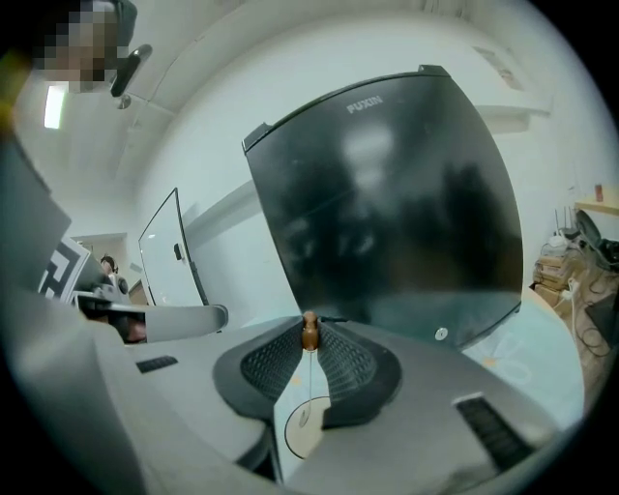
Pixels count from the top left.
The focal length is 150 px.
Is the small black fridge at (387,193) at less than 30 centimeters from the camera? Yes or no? yes
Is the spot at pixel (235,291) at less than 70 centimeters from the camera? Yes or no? no
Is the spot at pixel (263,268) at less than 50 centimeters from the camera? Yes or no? no
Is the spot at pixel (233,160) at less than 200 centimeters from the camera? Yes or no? yes
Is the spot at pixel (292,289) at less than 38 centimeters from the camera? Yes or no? yes
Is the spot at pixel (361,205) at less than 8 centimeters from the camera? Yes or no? no
